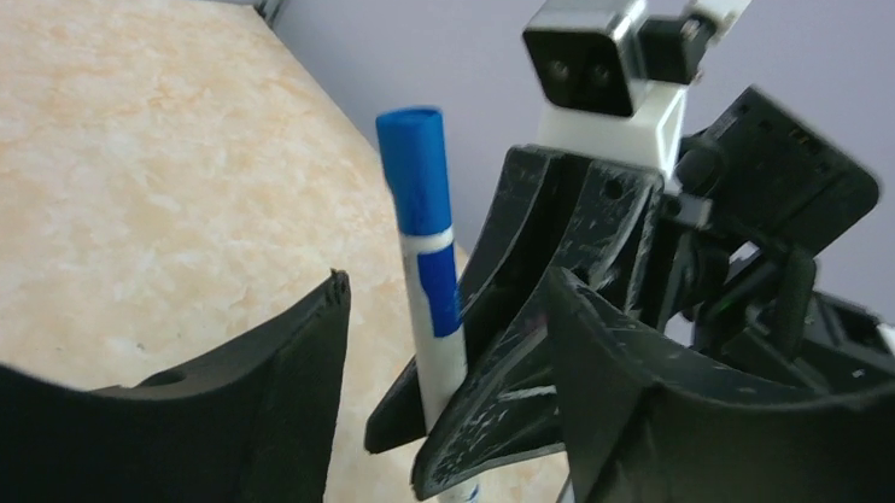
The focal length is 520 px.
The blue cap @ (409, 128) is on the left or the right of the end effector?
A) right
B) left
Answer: B
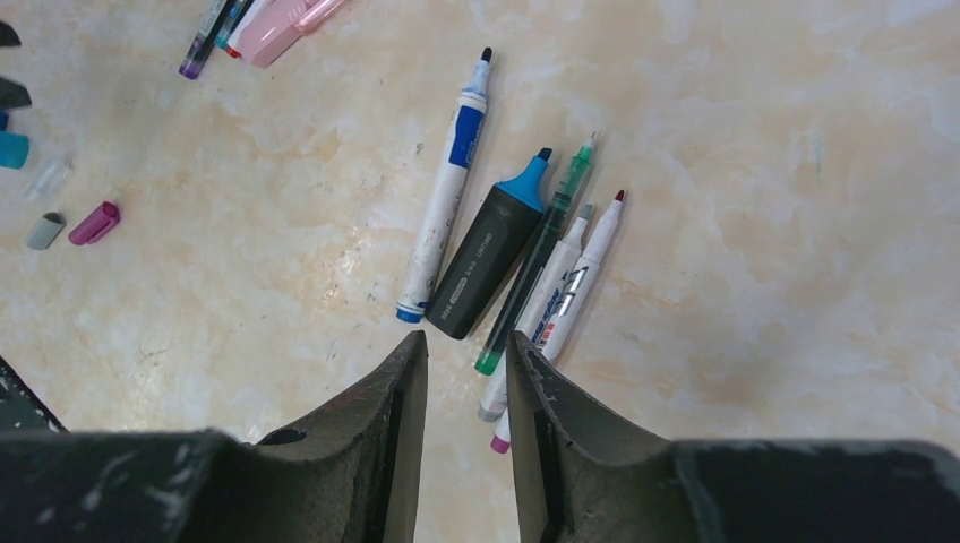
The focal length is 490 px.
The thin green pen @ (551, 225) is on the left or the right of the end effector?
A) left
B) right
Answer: B
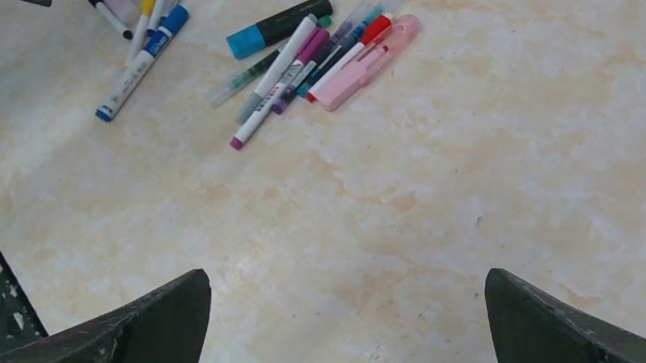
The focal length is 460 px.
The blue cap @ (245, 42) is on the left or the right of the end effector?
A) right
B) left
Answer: B
